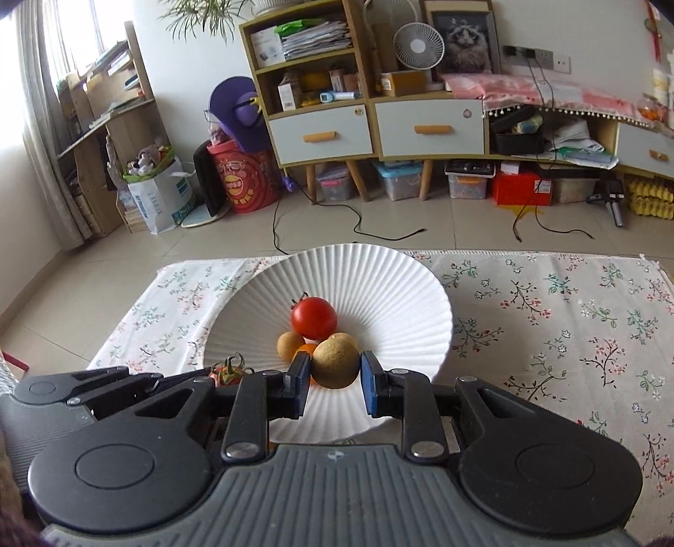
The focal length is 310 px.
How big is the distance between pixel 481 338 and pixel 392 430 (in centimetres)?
11.8

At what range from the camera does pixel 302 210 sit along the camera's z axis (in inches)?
49.47

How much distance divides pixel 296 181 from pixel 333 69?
49.8cm

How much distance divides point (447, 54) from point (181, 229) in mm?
1446

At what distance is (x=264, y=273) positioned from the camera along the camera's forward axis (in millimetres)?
326

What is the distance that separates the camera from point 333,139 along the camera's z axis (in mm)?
1029

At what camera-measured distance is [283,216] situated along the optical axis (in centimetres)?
125.7

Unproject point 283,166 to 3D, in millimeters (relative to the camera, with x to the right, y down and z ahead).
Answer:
(-199, -465, 1147)

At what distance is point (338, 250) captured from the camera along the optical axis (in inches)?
12.92

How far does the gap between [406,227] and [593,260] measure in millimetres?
762

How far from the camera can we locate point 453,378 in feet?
0.78

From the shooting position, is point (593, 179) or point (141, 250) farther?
point (141, 250)

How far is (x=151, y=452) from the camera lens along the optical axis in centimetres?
4.9

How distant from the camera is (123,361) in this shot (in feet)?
1.07

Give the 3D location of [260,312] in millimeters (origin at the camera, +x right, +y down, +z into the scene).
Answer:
(-73, 26, 304)

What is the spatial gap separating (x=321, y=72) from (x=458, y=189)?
69.6cm

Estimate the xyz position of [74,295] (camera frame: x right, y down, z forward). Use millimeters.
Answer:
(-1388, 51, 1249)

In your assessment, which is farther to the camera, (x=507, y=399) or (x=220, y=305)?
(x=220, y=305)

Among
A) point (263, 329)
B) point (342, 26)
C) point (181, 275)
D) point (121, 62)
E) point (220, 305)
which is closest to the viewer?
point (263, 329)

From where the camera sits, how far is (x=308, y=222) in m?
1.18

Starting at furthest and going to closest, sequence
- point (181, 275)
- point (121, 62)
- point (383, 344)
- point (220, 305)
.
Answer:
1. point (121, 62)
2. point (181, 275)
3. point (220, 305)
4. point (383, 344)

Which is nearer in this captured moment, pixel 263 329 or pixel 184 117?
pixel 263 329

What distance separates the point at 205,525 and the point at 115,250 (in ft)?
6.44
